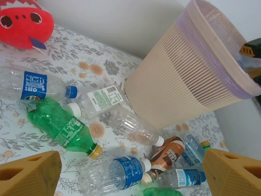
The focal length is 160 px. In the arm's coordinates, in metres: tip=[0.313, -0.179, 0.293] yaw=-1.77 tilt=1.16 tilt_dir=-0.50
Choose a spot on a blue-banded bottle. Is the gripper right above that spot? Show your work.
Blue-banded bottle: at (34, 86)
Where the gripper would land: (46, 195)
Error right in the picture ≈ -0.082 m
Error up in the picture ≈ 0.177 m
Picture right, in the arm's axes = (cos(yaw), sin(yaw)) = (cos(-1.77), sin(-1.77)) = (-0.198, -0.980)
Picture up, in the arm's axes = (-sin(yaw), cos(yaw)) = (0.980, -0.198)
Move = error right × picture right + error up × picture up = -0.082 × (-0.198, -0.980) + 0.177 × (0.980, -0.198) = (0.190, 0.045) m
Target = tip + move = (0.313, -0.179) + (0.190, 0.045) = (0.503, -0.134) m
Length of the move = √(0.190² + 0.045²) = 0.195 m
Lined up (within 0.02 m)? 0.195 ≥ 0.02, so no
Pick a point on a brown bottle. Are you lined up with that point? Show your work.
Brown bottle: at (169, 151)
Where the gripper would land: (46, 195)
Error right in the picture ≈ 0.267 m
Error up in the picture ≈ 0.108 m
Picture right, in the arm's axes = (cos(yaw), sin(yaw)) = (cos(-1.77), sin(-1.77)) = (-0.198, -0.980)
Picture up, in the arm's axes = (-sin(yaw), cos(yaw)) = (0.980, -0.198)
Move = error right × picture right + error up × picture up = 0.267 × (-0.198, -0.980) + 0.108 × (0.980, -0.198) = (0.053, -0.283) m
Target = tip + move = (0.313, -0.179) + (0.053, -0.283) = (0.366, -0.462) m
Length of the move = √(0.053² + (-0.283)²) = 0.288 m
Lined up (within 0.02 m)? 0.288 ≥ 0.02, so no
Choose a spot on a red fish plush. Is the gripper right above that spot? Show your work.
Red fish plush: at (24, 20)
Where the gripper would land: (46, 195)
Error right in the picture ≈ -0.144 m
Error up in the picture ≈ 0.305 m
Picture right, in the arm's axes = (cos(yaw), sin(yaw)) = (cos(-1.77), sin(-1.77)) = (-0.198, -0.980)
Picture up, in the arm's axes = (-sin(yaw), cos(yaw)) = (0.980, -0.198)
Move = error right × picture right + error up × picture up = -0.144 × (-0.198, -0.980) + 0.305 × (0.980, -0.198) = (0.327, 0.081) m
Target = tip + move = (0.313, -0.179) + (0.327, 0.081) = (0.640, -0.098) m
Length of the move = √(0.327² + 0.081²) = 0.337 m
Lined up (within 0.02 m)? 0.337 ≥ 0.02, so no
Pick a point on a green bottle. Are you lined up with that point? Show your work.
Green bottle: at (61, 125)
Where the gripper would land: (46, 195)
Error right in the picture ≈ -0.014 m (measured in the arm's xy plane; from this camera angle, the point appears right of the landing spot)
Error up in the picture ≈ 0.111 m
Picture right, in the arm's axes = (cos(yaw), sin(yaw)) = (cos(-1.77), sin(-1.77)) = (-0.198, -0.980)
Picture up, in the arm's axes = (-sin(yaw), cos(yaw)) = (0.980, -0.198)
Move = error right × picture right + error up × picture up = -0.014 × (-0.198, -0.980) + 0.111 × (0.980, -0.198) = (0.112, -0.008) m
Target = tip + move = (0.313, -0.179) + (0.112, -0.008) = (0.425, -0.187) m
Length of the move = √(0.112² + (-0.008)²) = 0.112 m
Lined up (within 0.02 m)? 0.112 ≥ 0.02, so no
